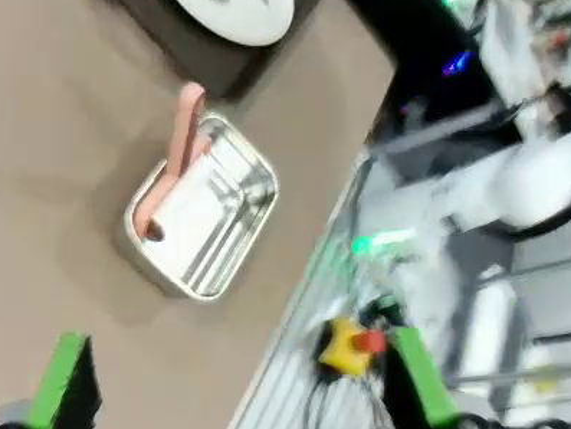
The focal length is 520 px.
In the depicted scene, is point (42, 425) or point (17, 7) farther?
point (17, 7)

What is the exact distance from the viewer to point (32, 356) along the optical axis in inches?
16.12

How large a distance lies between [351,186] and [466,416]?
3.027 feet

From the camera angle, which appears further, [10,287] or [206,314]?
[206,314]

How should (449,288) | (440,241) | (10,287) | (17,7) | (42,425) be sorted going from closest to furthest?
1. (42,425)
2. (10,287)
3. (17,7)
4. (440,241)
5. (449,288)

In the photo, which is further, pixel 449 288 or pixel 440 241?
pixel 449 288

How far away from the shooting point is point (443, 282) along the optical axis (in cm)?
119.2

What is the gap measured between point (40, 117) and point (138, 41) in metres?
0.167

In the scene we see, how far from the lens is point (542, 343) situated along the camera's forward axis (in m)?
1.466

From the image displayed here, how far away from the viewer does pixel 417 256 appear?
39.48 inches

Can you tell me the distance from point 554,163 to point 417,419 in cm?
75.0

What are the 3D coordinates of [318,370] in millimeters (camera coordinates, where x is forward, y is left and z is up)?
(847, -58, -260)

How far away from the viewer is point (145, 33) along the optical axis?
583 mm

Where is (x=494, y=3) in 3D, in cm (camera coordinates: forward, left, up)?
(207.0, -94.3, 91.7)

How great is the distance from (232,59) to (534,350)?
1254 mm

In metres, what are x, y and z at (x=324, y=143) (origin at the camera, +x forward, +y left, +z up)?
(0.763, -0.058, 0.104)

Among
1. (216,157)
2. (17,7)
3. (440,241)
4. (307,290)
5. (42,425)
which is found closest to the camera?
(42,425)

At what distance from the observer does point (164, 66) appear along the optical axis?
592mm

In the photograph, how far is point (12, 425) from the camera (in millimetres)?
95

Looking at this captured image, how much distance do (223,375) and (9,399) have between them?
9.16 inches

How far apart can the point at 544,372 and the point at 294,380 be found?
502mm

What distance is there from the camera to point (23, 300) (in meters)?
0.417

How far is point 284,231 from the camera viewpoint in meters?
0.659
